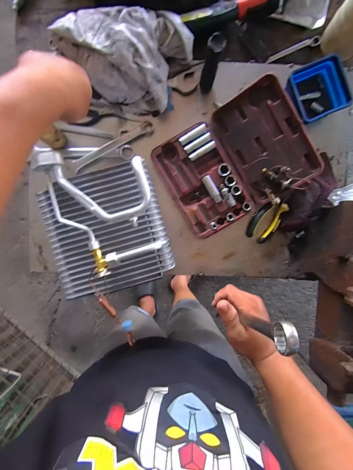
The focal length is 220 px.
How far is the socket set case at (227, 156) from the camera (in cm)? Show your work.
Edges: (171, 198), (301, 120)
Physical size across the line of sight ~ 33.8 cm
Apparent size = sqrt((301 - 171)**2 + (198 - 120)**2) = 152 px
Distance = focal length * physical size / apparent size = 220 * 33.8 / 152 = 48.9 cm
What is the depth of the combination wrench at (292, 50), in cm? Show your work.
Edges: (267, 59), (320, 39)
Physical size across the line of sight ~ 13.7 cm
Apparent size = sqrt((320 - 267)**2 + (59 - 39)**2) = 57 px
Distance = focal length * physical size / apparent size = 220 * 13.7 / 57 = 52.9 cm
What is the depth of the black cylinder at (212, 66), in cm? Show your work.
Edges: (221, 32), (201, 93)
Physical size across the line of sight ~ 13.1 cm
Apparent size = sqrt((221 - 201)**2 + (93 - 32)**2) = 64 px
Distance = focal length * physical size / apparent size = 220 * 13.1 / 64 = 45.0 cm
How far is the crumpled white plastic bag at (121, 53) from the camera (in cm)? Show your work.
Edges: (49, 42), (193, 42)
Physical size across the line of sight ~ 29.6 cm
Apparent size = 193 - 49 = 144 px
Distance = focal length * physical size / apparent size = 220 * 29.6 / 144 = 45.2 cm
